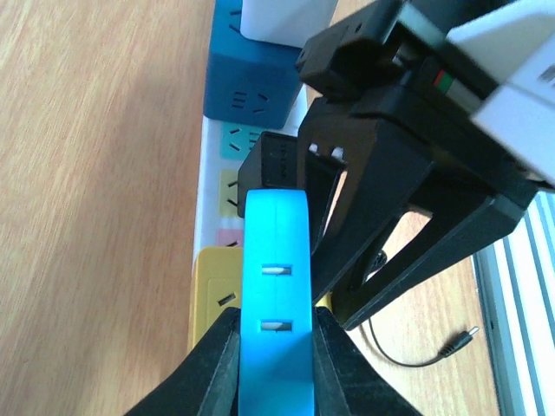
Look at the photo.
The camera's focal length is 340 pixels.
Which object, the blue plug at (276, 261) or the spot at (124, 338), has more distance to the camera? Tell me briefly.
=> The farther one is the spot at (124, 338).
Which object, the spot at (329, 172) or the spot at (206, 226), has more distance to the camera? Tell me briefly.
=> The farther one is the spot at (206, 226).
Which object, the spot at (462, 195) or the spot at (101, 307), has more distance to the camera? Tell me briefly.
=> The farther one is the spot at (101, 307).
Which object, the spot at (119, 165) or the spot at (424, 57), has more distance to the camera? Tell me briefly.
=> The farther one is the spot at (119, 165).
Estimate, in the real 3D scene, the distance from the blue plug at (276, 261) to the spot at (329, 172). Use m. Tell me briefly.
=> Estimated: 0.072 metres.
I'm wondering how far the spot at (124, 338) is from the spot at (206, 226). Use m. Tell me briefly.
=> It's about 0.083 metres.
